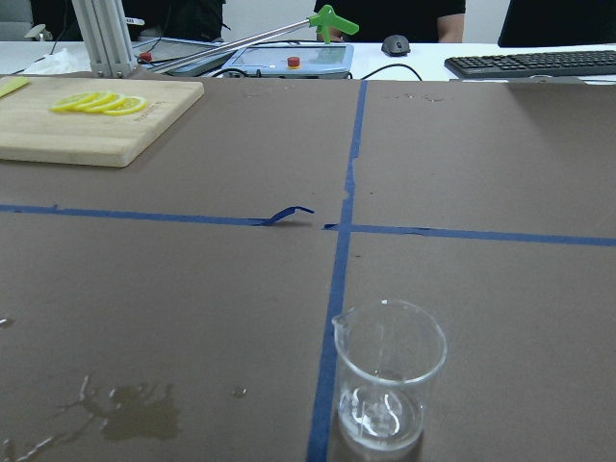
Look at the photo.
Query: What is the direct line distance between point (276, 400) and point (382, 71)? [centimetres]
Result: 97 cm
Query: Nearer to camera: point (533, 26), or point (232, 340)?
Result: Point (232, 340)
Query: In terms of depth, which comes first from the camera: point (291, 316) or point (195, 382)?
Result: Point (195, 382)
Query: Can you tell how far point (382, 71) is from the camera? [centimetres]
Result: 107 cm
Query: Looking at this photo, is point (276, 400) or point (470, 70) farther from where the picture was taken?
Result: Point (470, 70)
